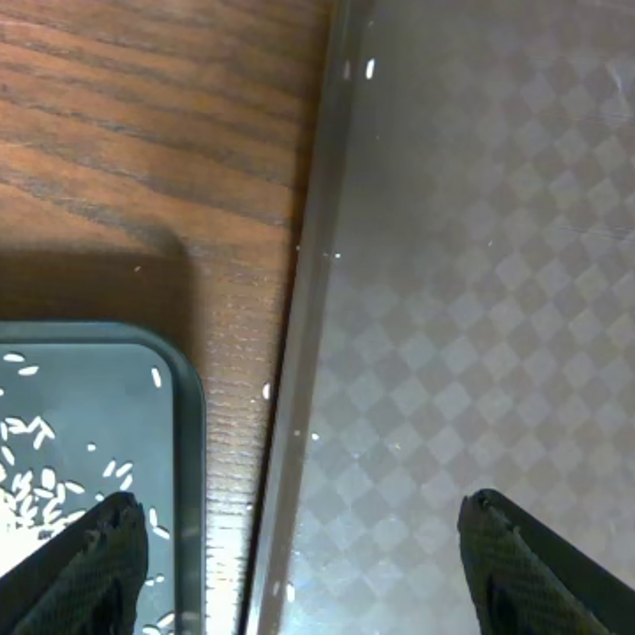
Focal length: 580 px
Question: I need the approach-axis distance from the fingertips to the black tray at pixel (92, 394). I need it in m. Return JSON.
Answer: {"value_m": 0.095}

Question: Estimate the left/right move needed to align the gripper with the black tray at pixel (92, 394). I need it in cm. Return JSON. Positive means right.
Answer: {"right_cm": -7.1}

